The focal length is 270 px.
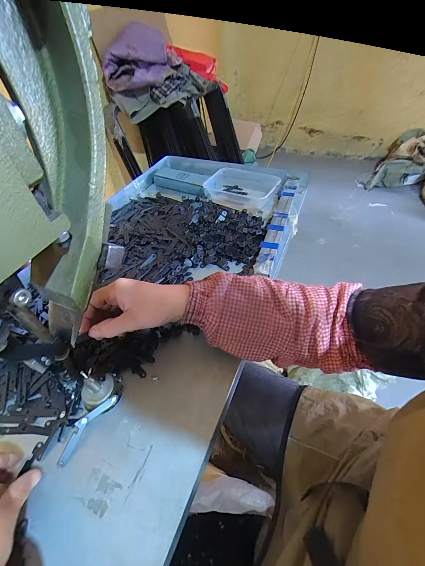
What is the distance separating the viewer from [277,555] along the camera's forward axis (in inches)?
15.56

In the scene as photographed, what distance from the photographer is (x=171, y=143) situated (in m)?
1.491

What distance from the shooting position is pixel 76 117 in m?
0.189

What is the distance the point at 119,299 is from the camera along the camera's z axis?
316 mm

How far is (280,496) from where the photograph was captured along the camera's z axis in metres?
0.452

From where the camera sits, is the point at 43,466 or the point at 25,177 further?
the point at 43,466

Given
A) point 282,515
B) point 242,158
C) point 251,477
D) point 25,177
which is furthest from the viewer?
point 242,158

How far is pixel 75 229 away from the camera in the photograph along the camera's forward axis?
21.0cm

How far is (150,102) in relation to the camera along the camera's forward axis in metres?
1.224

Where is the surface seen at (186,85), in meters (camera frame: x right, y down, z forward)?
(-0.123, -0.933, 1.254)

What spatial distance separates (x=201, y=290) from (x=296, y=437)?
33.0 cm

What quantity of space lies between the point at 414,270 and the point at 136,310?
2.001 metres

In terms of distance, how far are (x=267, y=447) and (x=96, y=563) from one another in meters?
0.327

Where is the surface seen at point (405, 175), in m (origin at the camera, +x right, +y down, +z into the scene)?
(1.509, -0.841, 2.085)

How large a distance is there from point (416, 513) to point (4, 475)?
15.28 inches

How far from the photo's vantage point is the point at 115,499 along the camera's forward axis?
270 mm

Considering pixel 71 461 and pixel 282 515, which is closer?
pixel 71 461

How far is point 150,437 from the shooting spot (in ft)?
1.000

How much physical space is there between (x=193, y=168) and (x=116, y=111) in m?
0.835

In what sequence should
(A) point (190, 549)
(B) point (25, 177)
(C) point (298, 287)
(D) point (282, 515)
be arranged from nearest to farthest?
(B) point (25, 177)
(C) point (298, 287)
(D) point (282, 515)
(A) point (190, 549)

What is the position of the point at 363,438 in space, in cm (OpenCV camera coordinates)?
(24.2, 25.0, 42.6)

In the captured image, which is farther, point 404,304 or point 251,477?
point 251,477

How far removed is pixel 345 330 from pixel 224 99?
1552 millimetres
